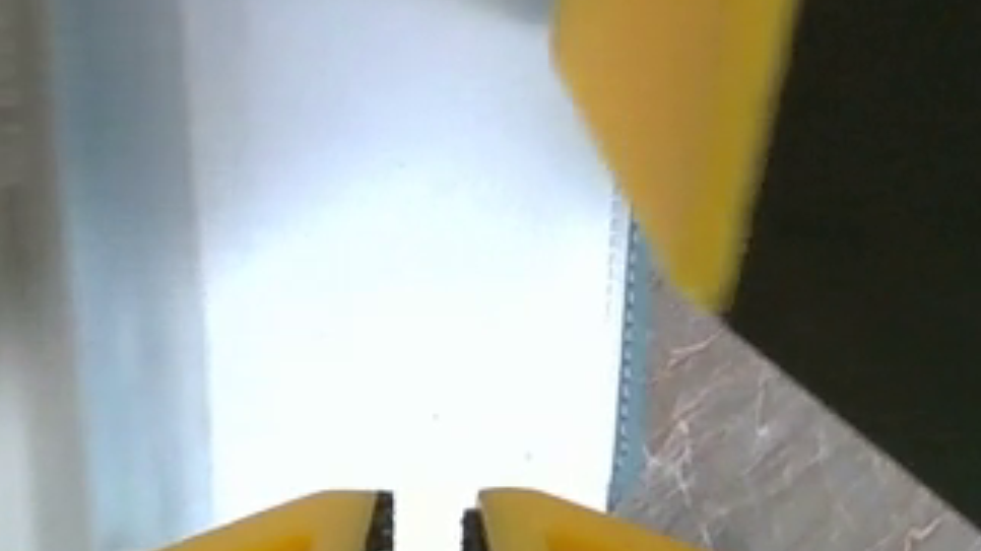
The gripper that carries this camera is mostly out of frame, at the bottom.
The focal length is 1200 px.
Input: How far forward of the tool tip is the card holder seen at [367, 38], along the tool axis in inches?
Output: 2.2 inches
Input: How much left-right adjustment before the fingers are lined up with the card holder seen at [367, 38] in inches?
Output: Left: 0.3 inches
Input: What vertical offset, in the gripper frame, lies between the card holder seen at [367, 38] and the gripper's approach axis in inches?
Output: Up: 0.7 inches
